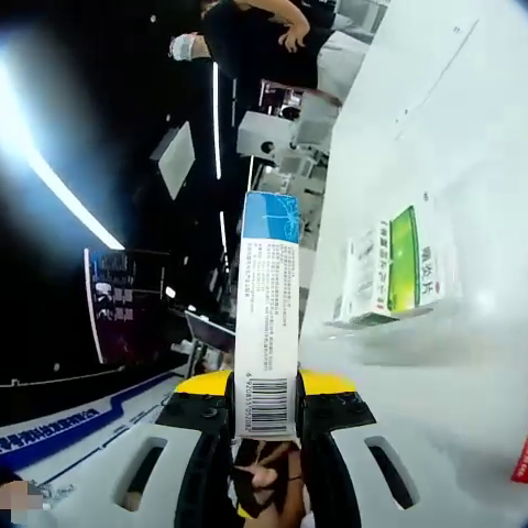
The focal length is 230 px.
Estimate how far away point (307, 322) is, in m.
0.652
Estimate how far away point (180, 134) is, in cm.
275.1
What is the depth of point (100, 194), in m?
2.031
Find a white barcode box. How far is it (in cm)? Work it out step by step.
Location: (267, 292)
Edges: (236, 314), (297, 316)
Size in pixels = √((297 - 236)² + (316 - 314)²) = 61 px
Real size ≈ 2.9 cm
Distance = focal length × real size / size in pixels = 230 × 2.9 / 61 = 10.9 cm
